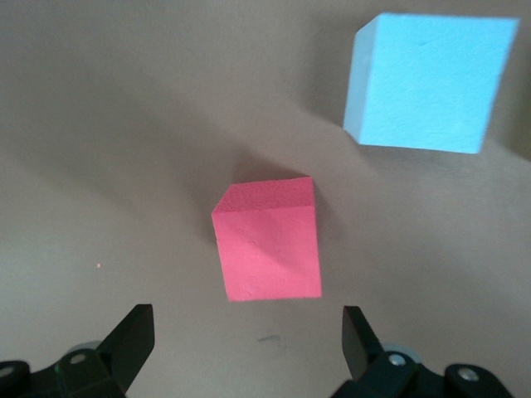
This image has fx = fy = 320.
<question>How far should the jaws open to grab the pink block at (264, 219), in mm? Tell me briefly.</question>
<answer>For the pink block at (264, 219), the width is 59mm.</answer>
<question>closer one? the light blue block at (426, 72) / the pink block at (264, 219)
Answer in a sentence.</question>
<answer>From the camera's viewpoint, the closer of the light blue block at (426, 72) and the pink block at (264, 219) is the light blue block.</answer>
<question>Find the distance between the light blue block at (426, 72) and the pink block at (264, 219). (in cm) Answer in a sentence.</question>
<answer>From the light blue block at (426, 72) to the pink block at (264, 219) it is 10.9cm.</answer>
